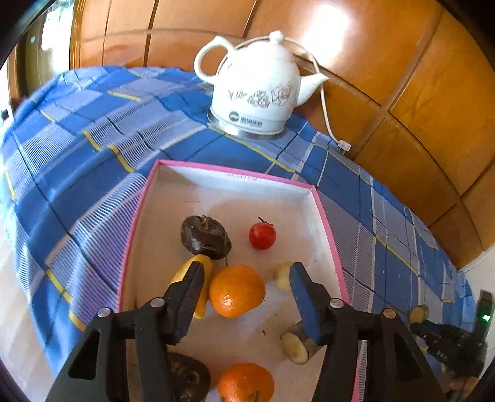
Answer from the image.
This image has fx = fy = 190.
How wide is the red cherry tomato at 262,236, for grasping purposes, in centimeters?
2.6 centimeters
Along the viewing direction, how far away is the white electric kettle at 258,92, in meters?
0.238 meters
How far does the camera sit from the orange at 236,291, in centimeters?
11.8 centimeters
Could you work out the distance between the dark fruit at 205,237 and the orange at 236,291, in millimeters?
47 millimeters
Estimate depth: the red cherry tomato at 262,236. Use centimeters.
17.2 centimeters
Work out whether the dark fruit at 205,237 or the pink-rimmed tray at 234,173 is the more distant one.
The pink-rimmed tray
